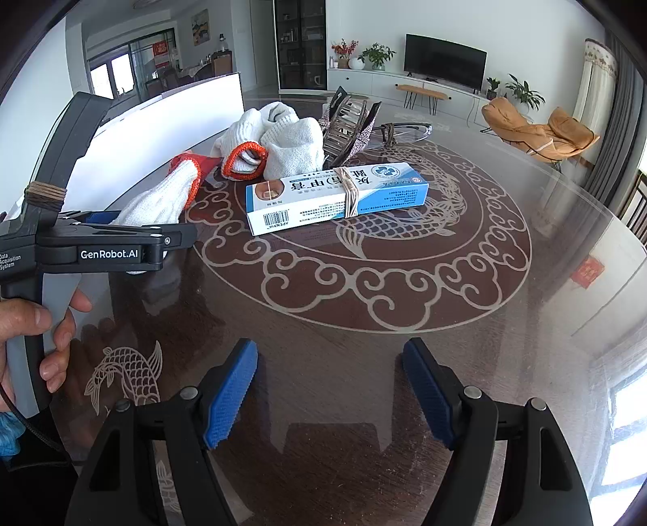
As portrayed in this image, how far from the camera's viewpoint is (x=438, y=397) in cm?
7.2

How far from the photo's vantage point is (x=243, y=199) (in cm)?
20.3

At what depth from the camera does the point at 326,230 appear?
17.4cm

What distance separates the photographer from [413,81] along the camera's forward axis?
184.4 cm

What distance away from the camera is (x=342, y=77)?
222.7 centimetres

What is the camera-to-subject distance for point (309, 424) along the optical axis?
98 mm

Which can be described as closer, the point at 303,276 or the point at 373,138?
the point at 303,276

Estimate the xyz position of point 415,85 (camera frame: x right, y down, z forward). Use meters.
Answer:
(0.906, -1.967, 1.867)

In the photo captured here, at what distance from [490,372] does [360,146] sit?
0.217 metres

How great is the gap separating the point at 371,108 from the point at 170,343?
0.829 ft

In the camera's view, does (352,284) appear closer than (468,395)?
No

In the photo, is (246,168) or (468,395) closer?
(468,395)

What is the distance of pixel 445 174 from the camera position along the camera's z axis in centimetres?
23.3

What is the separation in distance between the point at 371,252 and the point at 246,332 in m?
0.092

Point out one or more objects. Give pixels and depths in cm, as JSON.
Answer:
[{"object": "bare worktop", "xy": [364, 332], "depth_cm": 12.6}, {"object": "blue-and-white box", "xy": [336, 196], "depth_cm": 16.3}]

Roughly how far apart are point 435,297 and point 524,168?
0.343 m

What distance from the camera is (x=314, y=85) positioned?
252.9cm

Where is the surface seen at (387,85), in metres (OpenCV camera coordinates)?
(0.641, -2.060, 2.029)
